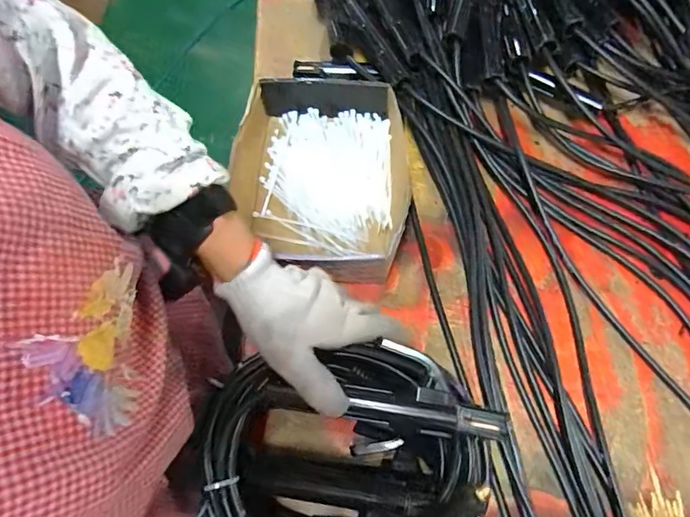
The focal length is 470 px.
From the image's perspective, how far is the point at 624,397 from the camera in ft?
1.569

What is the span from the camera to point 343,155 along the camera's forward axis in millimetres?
605

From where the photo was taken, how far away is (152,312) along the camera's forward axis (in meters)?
0.343

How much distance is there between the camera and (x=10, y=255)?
225 millimetres

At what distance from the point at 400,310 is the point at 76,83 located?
1.187 feet

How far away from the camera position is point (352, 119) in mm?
616

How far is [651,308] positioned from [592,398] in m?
0.138

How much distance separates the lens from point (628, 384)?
0.483m

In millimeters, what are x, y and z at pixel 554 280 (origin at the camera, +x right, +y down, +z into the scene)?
(245, 25, 527)

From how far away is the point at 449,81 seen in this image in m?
0.583

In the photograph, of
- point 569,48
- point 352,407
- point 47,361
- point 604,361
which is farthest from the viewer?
point 569,48

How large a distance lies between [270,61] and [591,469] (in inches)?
25.48

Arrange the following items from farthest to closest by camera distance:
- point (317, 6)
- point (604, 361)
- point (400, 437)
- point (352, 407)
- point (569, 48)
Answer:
point (317, 6) > point (569, 48) > point (604, 361) > point (400, 437) > point (352, 407)

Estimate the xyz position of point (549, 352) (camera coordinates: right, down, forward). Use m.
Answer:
(0.225, 0.103, 0.495)

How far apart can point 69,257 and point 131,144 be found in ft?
0.356

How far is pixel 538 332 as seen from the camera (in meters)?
0.504

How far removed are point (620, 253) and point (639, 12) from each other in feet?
1.142

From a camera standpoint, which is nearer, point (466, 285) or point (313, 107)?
point (466, 285)

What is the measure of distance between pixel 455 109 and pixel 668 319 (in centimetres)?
35.7

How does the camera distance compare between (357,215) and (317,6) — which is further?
(317,6)

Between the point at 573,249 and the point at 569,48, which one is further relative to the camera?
the point at 569,48

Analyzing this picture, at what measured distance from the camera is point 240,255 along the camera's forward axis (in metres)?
0.358

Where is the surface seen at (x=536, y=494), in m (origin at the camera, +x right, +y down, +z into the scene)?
(0.188, 0.231, 0.444)
